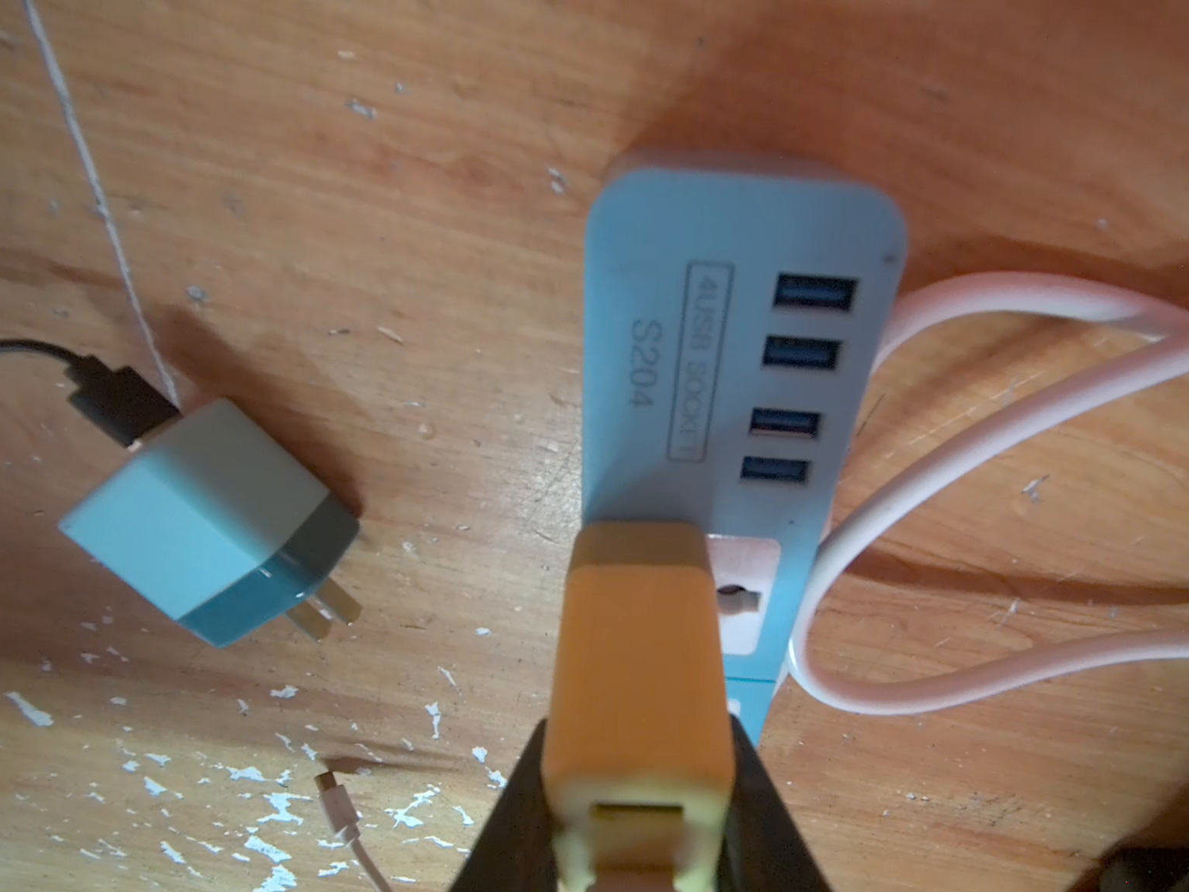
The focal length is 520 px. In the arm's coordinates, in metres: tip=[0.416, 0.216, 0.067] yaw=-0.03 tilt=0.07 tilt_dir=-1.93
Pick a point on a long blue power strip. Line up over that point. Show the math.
Long blue power strip: at (744, 258)
Where the gripper would land: (642, 744)
Offset right in the picture ≈ 0.014 m
Offset up in the picture ≈ 0.075 m
Picture right, in the arm's axes = (cos(yaw), sin(yaw)) = (cos(-0.03), sin(-0.03)) = (1.000, -0.030)
Picture up, in the arm's axes = (-sin(yaw), cos(yaw)) = (0.030, 1.000)
Move = offset right × picture right + offset up × picture up = 0.014 × (1.000, -0.030) + 0.075 × (0.030, 1.000) = (0.016, 0.075) m
Goal = tip + move = (0.416, 0.216) + (0.016, 0.075) = (0.432, 0.291) m
Distance to move = √(0.016² + 0.075²) = 0.077 m
Already lined up (within 0.02 m)? 0.077 ≥ 0.02, so no
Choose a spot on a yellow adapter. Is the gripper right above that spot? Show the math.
Yellow adapter: at (636, 752)
Where the gripper would land: (642, 744)
Offset right in the picture ≈ -0.001 m
Offset up in the picture ≈ 0.023 m
Picture right, in the arm's axes = (cos(yaw), sin(yaw)) = (cos(-0.03), sin(-0.03)) = (1.000, -0.030)
Picture up, in the arm's axes = (-sin(yaw), cos(yaw)) = (0.030, 1.000)
Move = offset right × picture right + offset up × picture up = -0.001 × (1.000, -0.030) + 0.023 × (0.030, 1.000) = (0.000, 0.023) m
Goal = tip + move = (0.416, 0.216) + (0.000, 0.023) = (0.416, 0.239) m
Distance to move = √(0.000² + 0.023²) = 0.023 m
Lined up (within 0.02 m)? 0.023 ≥ 0.02, so no
